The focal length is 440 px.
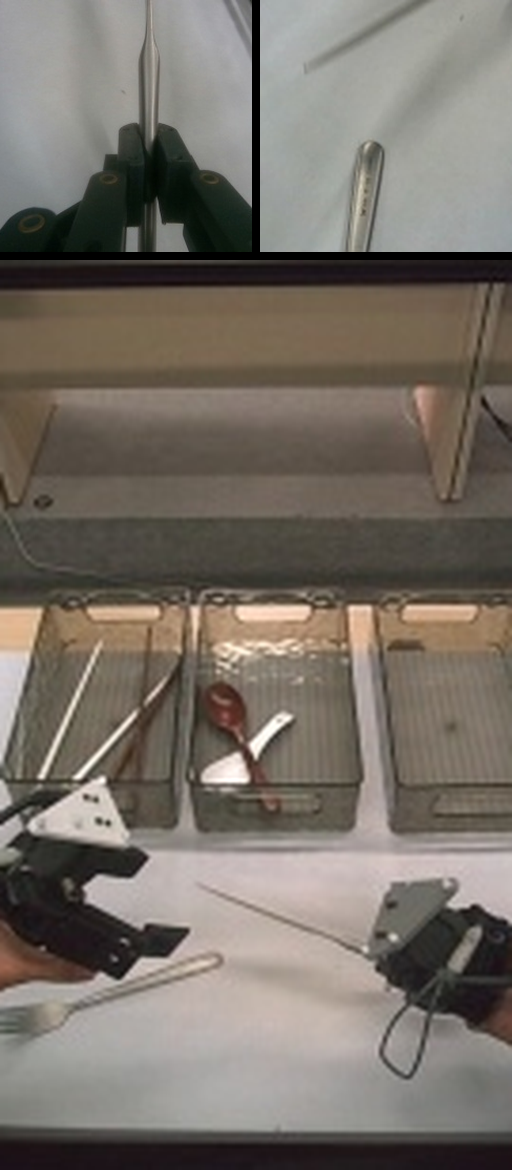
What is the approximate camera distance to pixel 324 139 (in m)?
0.226

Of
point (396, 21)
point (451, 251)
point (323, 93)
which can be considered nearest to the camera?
point (451, 251)

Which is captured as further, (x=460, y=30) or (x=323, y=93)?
(x=460, y=30)

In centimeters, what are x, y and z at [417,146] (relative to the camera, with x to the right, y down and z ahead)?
(1.6, 1.1, 23.1)

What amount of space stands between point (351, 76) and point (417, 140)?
0.051m

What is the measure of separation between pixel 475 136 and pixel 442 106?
0.077ft

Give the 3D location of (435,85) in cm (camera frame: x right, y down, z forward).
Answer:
(2.7, -2.3, 24.5)

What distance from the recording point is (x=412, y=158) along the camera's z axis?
9.00 inches

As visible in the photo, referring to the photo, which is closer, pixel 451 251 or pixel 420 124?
pixel 451 251

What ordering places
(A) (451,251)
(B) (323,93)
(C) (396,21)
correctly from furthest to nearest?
1. (C) (396,21)
2. (B) (323,93)
3. (A) (451,251)

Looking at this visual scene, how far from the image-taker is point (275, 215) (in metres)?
0.210

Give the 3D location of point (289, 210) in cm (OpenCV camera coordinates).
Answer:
(-4.7, 4.1, 21.1)

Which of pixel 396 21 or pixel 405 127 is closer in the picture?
pixel 405 127

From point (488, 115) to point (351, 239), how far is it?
0.100 metres

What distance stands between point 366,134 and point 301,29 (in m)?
0.075

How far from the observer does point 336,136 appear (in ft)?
0.745

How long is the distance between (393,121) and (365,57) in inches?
1.63

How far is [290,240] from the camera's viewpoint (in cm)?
20.7

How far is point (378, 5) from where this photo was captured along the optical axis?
0.260m

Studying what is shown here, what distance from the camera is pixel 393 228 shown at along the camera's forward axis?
0.705 ft

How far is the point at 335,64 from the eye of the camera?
0.242 meters

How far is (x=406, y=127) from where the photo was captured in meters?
0.234
